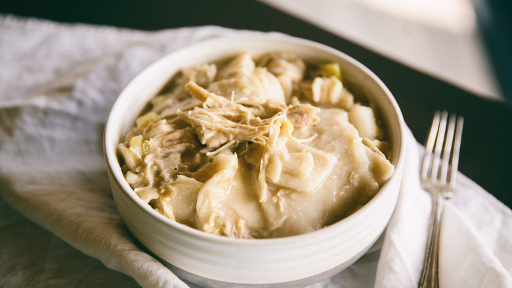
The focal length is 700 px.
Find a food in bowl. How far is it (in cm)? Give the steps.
Location: (256, 148)
Endpoints: (117, 150), (388, 144)
Size in the image = √((388 − 117)² + (150 − 144)²) = 271 px
Real size ≈ 14.3 cm
Depth = focal length × real size ÷ size in the image = 700 × 14.3 ÷ 271 = 36.9 cm
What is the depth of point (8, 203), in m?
0.427
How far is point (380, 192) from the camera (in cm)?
34.8
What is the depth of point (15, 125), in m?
0.468
